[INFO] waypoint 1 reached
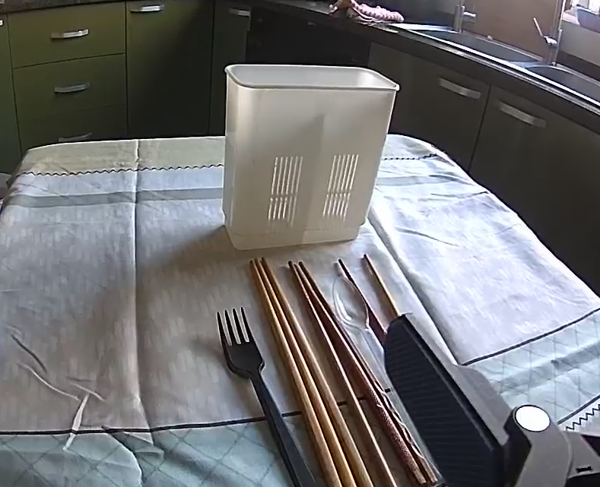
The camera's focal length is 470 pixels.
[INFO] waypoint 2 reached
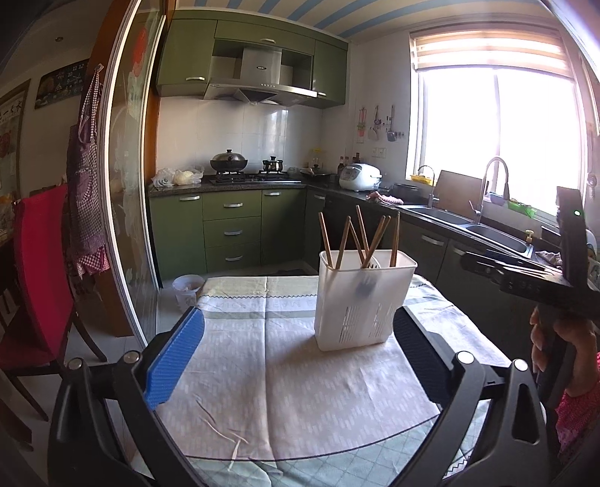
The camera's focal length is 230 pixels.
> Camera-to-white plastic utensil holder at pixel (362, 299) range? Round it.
About 32 cm.
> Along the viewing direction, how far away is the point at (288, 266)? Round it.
About 214 cm.
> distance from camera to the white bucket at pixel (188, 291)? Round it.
About 148 cm.
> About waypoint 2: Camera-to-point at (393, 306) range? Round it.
About 34 cm.
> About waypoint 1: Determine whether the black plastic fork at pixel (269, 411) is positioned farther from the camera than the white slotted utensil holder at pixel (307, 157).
No.
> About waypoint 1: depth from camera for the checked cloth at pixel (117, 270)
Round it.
About 38 cm.
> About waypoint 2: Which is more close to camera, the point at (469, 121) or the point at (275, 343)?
The point at (275, 343).
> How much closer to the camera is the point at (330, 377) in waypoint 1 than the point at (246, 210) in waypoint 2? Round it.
143 cm.
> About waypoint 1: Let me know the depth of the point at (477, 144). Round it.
About 109 cm.
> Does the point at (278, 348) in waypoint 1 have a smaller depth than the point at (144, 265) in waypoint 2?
Yes.
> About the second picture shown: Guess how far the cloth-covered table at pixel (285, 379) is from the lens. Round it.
About 30 cm.
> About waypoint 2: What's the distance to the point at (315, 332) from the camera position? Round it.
About 38 cm.
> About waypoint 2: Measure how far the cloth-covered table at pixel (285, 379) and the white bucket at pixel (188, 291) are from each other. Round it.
About 141 cm.
